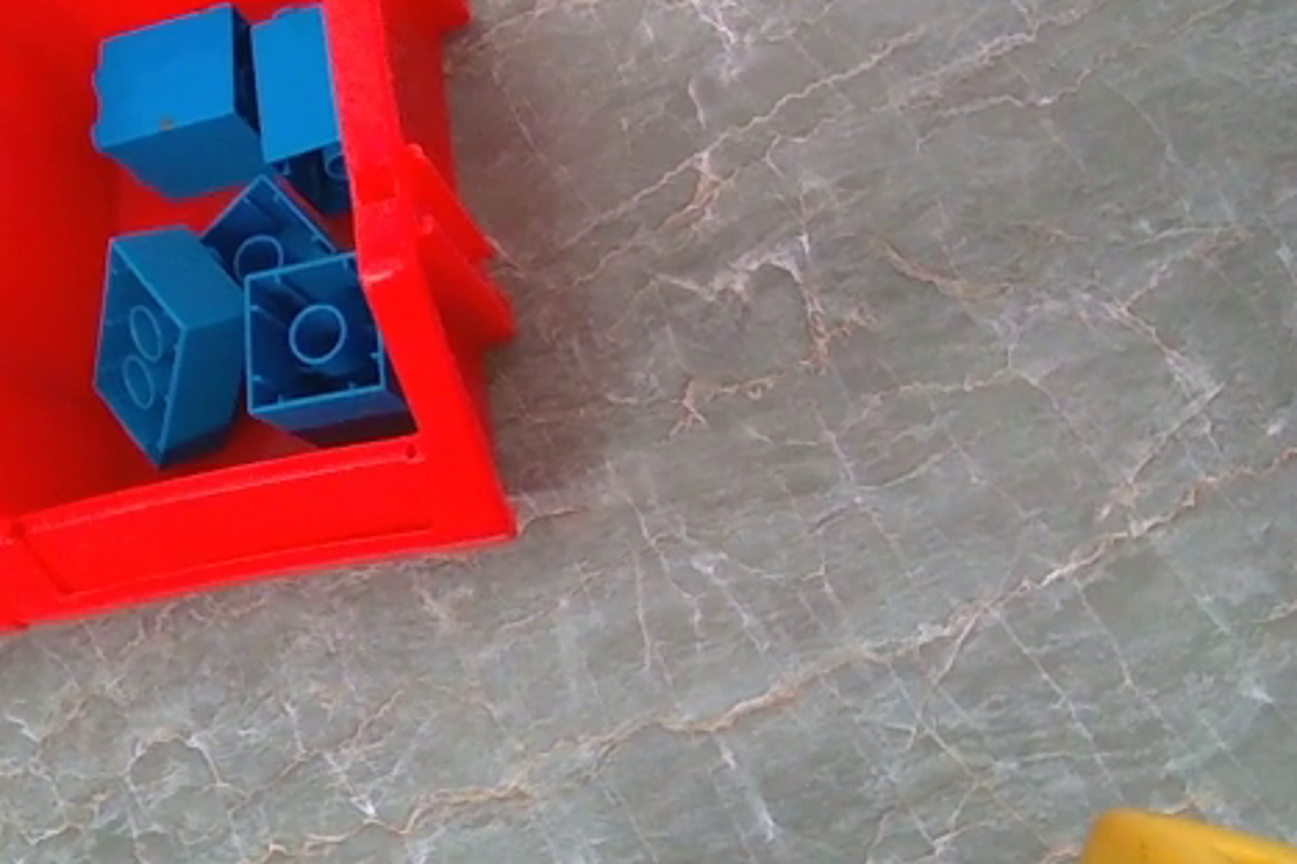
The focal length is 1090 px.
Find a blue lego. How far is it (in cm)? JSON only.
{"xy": [173, 81], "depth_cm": 26.7}
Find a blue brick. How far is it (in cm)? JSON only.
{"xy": [323, 381], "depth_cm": 24.3}
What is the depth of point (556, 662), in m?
0.244
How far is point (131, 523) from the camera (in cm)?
23.0
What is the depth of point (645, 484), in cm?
24.7
